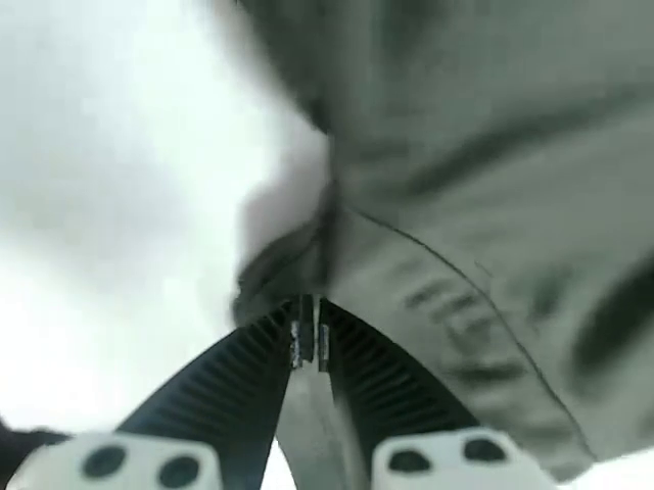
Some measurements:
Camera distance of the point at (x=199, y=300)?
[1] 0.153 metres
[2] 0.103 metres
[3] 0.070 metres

[1]

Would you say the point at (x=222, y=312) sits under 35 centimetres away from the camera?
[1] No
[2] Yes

[2]

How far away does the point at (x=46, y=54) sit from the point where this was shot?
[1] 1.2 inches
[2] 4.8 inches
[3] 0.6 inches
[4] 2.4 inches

[2]

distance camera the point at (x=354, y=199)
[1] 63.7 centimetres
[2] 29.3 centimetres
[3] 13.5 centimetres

[3]

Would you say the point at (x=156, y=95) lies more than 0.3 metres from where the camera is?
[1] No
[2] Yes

[1]

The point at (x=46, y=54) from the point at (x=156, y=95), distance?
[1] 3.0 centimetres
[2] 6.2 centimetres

[1]

